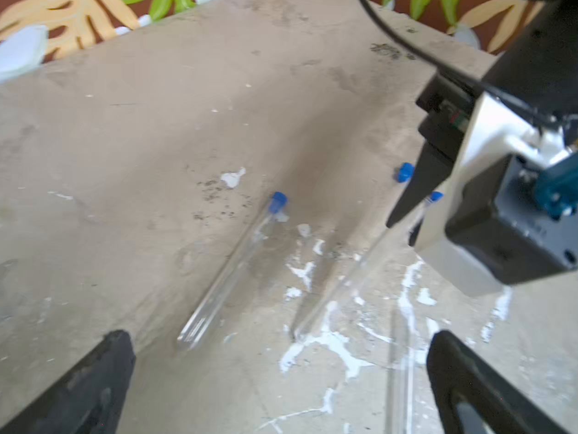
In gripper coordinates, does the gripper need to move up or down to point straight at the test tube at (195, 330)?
down

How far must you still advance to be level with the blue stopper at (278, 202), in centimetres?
about 21.4 centimetres

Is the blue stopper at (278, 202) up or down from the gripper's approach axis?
down

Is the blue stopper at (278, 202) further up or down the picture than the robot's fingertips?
up

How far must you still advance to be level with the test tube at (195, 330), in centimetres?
about 11.0 centimetres

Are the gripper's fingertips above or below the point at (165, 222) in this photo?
below

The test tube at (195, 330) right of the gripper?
no

